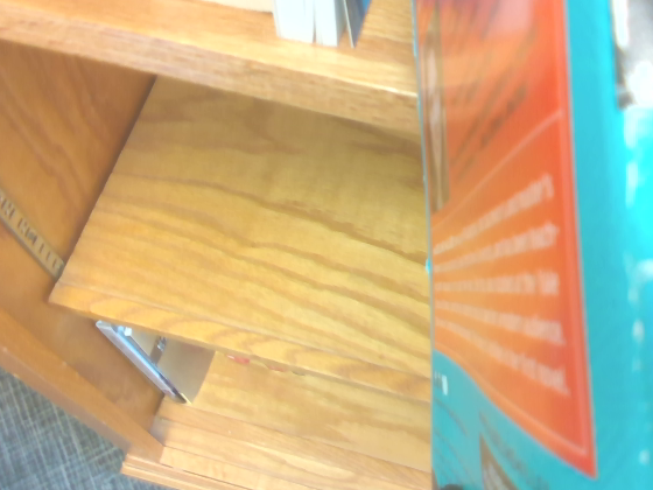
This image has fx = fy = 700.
What distance separates pixel <197, 175> from pixel <385, 229> in inches? A rough figure will do.
6 inches or so.
What distance separates pixel <306, 236> from pixel <300, 267> in inches? A rough figure will do.
1 inch or so.
What distance separates pixel <174, 37> from pixel <311, 463> in inches? A rough figure will do.
27 inches or so.
